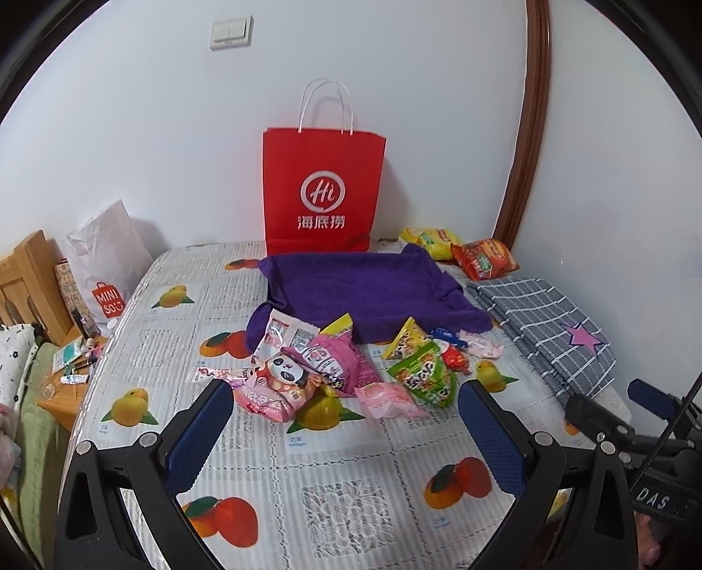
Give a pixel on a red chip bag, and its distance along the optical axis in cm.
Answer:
[485,259], 56.6 cm

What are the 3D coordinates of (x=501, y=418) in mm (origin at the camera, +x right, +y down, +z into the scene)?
(53, 39, 74)

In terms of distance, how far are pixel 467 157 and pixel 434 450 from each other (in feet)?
2.288

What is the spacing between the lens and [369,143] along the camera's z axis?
0.435 metres

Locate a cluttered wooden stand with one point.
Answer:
[66, 386]

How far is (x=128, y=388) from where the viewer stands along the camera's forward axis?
26.1 centimetres

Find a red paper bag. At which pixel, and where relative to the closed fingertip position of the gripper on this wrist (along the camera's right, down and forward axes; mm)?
(323,193), offset (-42, -247, 353)

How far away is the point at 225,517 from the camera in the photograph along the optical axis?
17.2 centimetres

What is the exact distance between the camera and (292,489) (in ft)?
0.690

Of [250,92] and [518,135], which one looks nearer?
[250,92]

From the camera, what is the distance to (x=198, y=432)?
0.073 meters

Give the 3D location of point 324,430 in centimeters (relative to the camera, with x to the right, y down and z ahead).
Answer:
(-2.3, 13.6, 26.8)

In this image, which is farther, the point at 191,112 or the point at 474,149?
the point at 474,149

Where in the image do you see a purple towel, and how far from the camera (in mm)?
[364,292], 485 mm

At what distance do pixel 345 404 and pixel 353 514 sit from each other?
0.431 ft

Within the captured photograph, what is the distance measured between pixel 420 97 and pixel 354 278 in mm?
468

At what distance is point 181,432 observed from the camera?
0.066 metres

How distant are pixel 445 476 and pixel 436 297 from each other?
332 millimetres

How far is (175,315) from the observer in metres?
0.390

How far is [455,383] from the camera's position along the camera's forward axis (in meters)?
0.326

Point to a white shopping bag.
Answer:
(108,268)

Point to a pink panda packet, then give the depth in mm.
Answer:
(277, 388), 268 mm

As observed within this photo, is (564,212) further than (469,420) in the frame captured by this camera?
Yes
